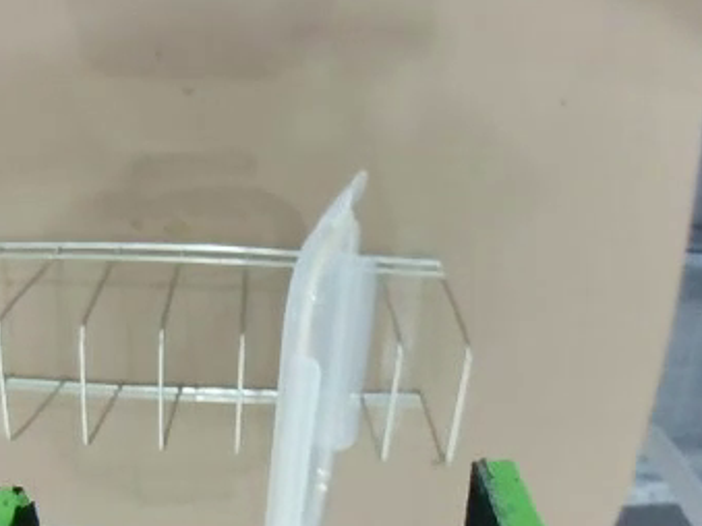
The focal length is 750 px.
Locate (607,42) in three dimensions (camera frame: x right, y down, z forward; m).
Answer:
(0.149, -0.128, 0.406)

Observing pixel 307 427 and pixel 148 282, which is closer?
pixel 307 427

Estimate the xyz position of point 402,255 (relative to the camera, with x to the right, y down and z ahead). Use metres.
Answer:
(0.030, -0.004, 0.435)

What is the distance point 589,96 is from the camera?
416 mm

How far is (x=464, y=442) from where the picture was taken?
1.565ft

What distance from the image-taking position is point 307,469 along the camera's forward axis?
0.953ft

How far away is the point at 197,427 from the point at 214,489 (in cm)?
4.8

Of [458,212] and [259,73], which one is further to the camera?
[458,212]

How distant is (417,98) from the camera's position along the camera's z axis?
408mm

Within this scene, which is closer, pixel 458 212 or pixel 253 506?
pixel 458 212

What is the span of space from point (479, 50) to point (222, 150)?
152 mm

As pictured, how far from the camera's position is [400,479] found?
482 millimetres

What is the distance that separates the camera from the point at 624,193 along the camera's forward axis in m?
0.434

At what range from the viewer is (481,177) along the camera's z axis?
0.424 metres

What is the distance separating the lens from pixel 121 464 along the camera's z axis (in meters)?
0.462

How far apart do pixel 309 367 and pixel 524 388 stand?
233 millimetres

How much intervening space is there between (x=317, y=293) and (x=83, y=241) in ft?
0.635
